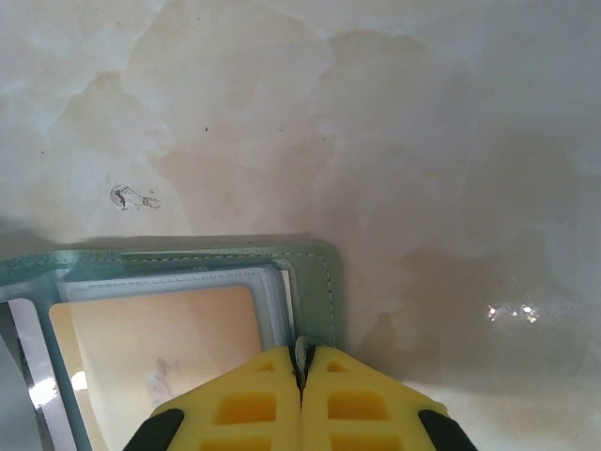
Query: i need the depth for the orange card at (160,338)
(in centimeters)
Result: About 10.6 centimeters
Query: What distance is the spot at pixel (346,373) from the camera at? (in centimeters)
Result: About 7.6 centimeters
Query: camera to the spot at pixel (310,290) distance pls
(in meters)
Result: About 0.093 meters
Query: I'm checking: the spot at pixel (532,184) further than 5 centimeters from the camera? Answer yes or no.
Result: Yes
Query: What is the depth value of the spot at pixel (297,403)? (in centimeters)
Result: About 6.5 centimeters
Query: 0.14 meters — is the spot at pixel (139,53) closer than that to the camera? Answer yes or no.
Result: Yes
